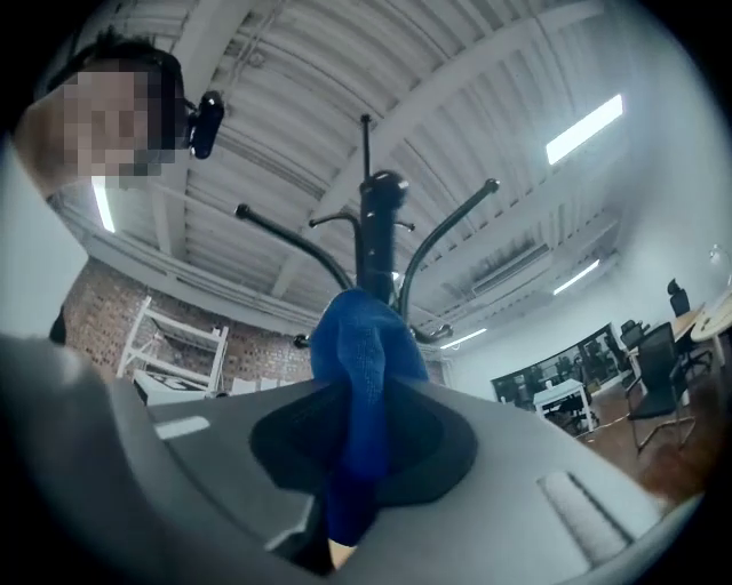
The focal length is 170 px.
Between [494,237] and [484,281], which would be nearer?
[494,237]

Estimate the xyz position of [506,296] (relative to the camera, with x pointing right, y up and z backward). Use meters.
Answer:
(2.602, -0.128, -2.808)

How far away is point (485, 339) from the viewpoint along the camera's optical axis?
3.977 metres

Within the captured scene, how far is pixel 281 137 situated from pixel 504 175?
2219 millimetres

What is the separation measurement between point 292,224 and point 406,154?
1.367m

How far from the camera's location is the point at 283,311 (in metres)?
2.408

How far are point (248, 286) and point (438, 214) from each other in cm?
299.0

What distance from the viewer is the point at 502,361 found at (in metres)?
3.504

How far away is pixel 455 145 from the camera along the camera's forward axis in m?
1.200

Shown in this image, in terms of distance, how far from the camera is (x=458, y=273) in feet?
7.072

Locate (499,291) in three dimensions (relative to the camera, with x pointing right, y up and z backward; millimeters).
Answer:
(2245, -37, -2598)

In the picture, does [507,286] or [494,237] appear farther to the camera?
[507,286]

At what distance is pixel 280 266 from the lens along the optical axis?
2259 mm

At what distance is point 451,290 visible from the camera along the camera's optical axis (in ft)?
9.923

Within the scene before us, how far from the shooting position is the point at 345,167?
1.223 meters

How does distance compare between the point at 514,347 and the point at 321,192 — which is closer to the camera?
the point at 321,192

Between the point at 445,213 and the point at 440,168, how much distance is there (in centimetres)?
52.6

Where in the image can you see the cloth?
(359,367)
